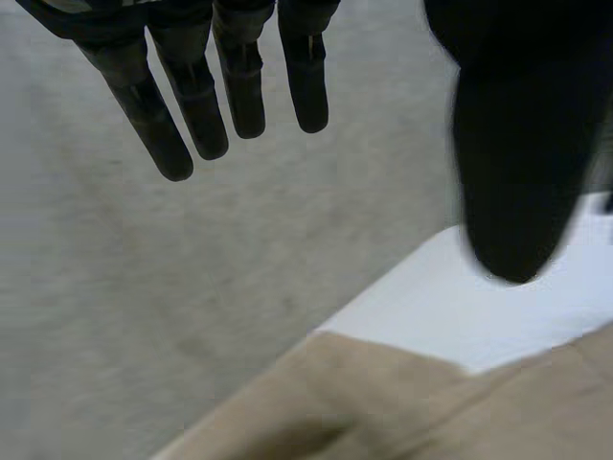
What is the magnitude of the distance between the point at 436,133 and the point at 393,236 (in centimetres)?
31.5

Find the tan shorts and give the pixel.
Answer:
[403, 412]

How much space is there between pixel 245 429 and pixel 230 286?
0.763ft

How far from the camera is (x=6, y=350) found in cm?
50.0

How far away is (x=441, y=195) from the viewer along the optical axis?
93.7 centimetres

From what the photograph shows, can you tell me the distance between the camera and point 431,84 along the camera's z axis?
97.0 centimetres

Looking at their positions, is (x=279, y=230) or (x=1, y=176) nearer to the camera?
(x=1, y=176)

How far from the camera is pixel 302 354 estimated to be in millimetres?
637

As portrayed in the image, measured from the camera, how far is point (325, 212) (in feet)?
2.523

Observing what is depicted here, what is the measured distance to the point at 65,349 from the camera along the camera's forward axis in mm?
531

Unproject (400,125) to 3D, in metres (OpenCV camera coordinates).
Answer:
(0.224, -0.260, 0.901)

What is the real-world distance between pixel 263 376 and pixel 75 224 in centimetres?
38.3

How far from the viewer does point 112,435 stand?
54.4 centimetres

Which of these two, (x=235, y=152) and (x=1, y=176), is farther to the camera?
(x=235, y=152)

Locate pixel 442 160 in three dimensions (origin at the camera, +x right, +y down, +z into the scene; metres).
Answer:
(0.346, -0.186, 0.957)

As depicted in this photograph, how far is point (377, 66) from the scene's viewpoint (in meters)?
0.885

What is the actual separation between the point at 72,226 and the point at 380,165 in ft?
2.018
